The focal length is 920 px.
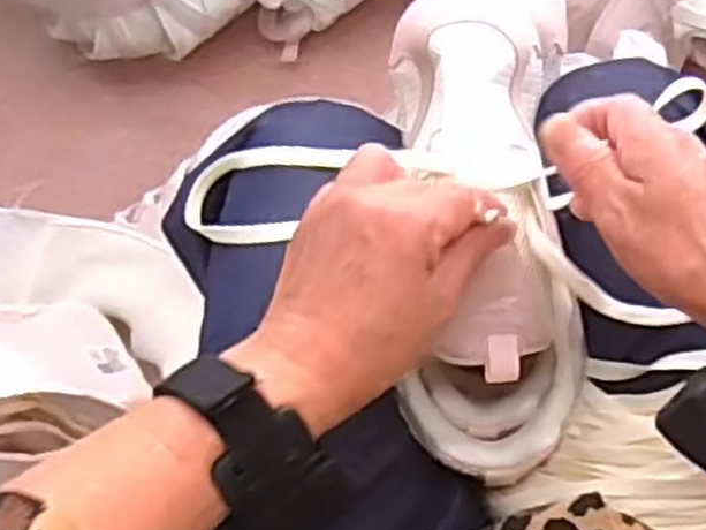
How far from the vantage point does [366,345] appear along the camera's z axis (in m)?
0.34

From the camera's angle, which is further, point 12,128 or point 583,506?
point 12,128

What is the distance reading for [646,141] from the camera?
0.34 meters

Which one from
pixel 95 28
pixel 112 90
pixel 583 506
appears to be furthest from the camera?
pixel 112 90

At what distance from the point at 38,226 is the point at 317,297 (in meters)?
0.30

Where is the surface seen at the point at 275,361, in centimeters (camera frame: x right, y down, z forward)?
(-2.6, 3.4, 33.9)

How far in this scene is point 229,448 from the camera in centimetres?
31.9

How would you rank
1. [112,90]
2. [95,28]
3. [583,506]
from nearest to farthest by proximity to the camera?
[583,506]
[95,28]
[112,90]

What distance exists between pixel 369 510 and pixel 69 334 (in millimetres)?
249

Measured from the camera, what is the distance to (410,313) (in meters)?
0.35

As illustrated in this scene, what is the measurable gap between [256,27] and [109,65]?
14.8 centimetres

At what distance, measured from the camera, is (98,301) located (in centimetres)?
65.8

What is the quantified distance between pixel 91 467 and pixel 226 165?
222 mm

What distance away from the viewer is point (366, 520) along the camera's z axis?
44.2 cm

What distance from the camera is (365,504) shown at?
0.44m

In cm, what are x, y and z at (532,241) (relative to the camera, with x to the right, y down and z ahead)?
(8.6, -1.1, 43.1)

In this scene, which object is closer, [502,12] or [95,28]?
[502,12]

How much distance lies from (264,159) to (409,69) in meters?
0.09

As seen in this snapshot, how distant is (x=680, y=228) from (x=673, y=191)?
0.01m

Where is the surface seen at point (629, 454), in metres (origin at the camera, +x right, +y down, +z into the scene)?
(0.123, 0.085, 0.402)

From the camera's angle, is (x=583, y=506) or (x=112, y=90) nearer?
(x=583, y=506)

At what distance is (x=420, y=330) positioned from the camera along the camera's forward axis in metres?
0.36

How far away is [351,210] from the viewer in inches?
13.96
